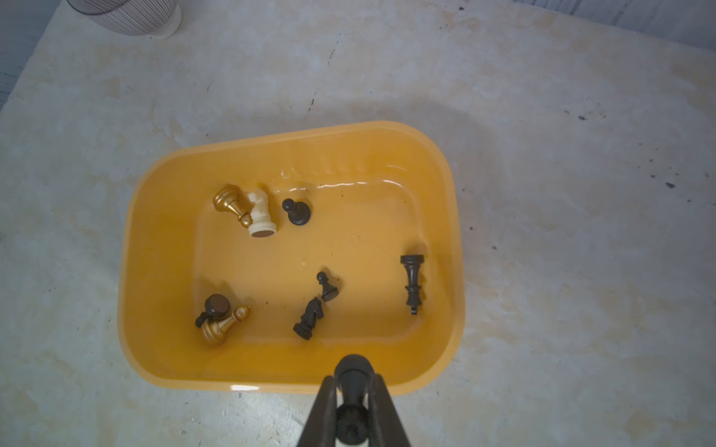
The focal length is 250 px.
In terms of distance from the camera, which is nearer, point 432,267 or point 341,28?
point 432,267

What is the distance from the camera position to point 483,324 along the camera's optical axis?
20.3 centimetres

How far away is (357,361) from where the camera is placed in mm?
97

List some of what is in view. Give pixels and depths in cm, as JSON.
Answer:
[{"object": "desk", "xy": [561, 270], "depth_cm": 19.9}, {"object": "storage box", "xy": [155, 251], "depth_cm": 20.6}]

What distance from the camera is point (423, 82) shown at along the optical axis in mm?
242

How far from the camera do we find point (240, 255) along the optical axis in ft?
0.803

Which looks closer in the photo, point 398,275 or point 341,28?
point 398,275

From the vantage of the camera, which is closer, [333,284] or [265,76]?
[333,284]

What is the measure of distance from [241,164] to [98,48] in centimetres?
31.0

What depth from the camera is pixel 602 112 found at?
0.211 m

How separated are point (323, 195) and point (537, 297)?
197 millimetres

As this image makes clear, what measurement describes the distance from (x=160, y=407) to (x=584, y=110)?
46.3cm

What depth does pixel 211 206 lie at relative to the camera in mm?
253

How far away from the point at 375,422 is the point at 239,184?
22.6 centimetres

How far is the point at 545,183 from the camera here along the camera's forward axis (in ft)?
0.690

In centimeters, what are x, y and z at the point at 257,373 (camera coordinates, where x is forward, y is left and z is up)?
(17.5, 6.7, -9.1)

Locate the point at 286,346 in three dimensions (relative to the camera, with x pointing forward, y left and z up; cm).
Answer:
(21.8, 5.8, -9.2)

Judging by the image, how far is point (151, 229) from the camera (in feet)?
0.675
